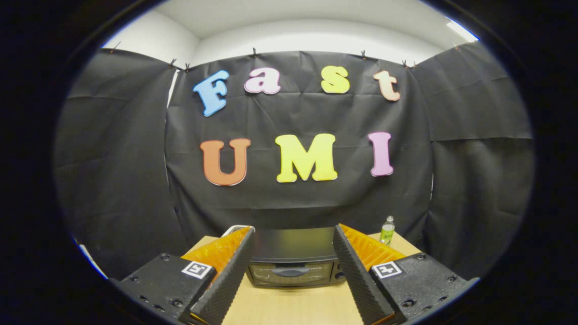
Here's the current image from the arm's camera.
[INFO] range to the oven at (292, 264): 14 in.
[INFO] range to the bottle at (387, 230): 21 in.
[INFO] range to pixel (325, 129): 35 in.
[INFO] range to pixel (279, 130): 36 in.
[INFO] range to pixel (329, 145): 35 in.
